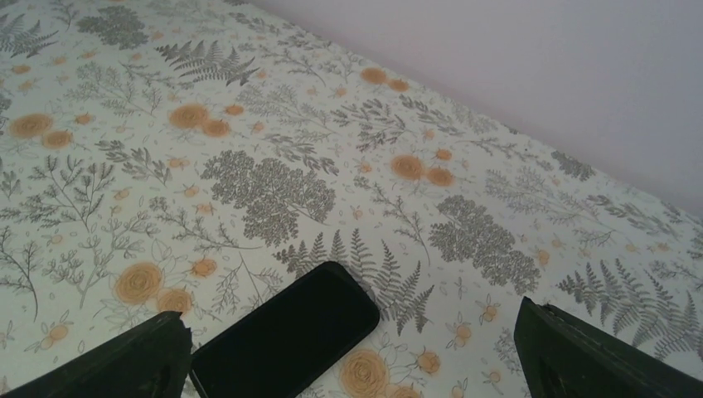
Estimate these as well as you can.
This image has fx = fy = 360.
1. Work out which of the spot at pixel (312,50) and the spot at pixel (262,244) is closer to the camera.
The spot at pixel (262,244) is closest.
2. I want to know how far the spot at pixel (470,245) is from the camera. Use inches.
It's about 15 inches away.
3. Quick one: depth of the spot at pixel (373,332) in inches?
12 inches, roughly.
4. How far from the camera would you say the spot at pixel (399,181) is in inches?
16 inches.
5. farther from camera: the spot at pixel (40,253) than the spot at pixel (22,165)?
no
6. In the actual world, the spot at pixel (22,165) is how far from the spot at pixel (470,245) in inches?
It comes to 19 inches.
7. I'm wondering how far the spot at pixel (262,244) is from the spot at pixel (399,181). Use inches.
It's about 7 inches.
